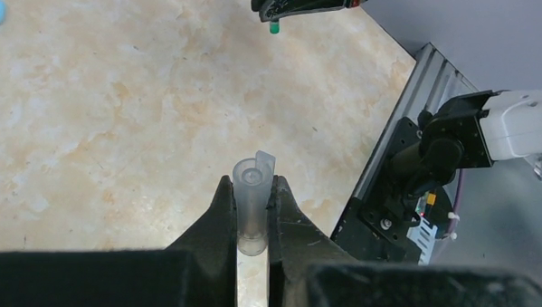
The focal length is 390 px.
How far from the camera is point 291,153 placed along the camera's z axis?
1.546 feet

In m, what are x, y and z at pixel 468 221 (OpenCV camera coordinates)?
(0.285, 0.098, 0.578)

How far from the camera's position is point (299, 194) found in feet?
1.49

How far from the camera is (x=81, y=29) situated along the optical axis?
395 millimetres

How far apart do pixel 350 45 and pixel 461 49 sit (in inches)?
9.44

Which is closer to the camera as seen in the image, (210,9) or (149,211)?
(149,211)

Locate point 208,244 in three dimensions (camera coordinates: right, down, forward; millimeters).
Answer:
(-14, 20, 86)

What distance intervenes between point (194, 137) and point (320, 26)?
11.62 inches

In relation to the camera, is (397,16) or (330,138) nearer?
(330,138)

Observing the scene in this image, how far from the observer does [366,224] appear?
482 mm

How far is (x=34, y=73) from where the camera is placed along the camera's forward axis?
0.35 m

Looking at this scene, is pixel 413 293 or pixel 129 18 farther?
pixel 129 18

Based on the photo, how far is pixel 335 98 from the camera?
54.6cm

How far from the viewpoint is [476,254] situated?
560 millimetres

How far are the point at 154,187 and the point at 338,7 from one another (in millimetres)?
242

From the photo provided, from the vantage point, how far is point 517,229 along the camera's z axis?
62.7 cm

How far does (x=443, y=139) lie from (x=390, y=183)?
111mm
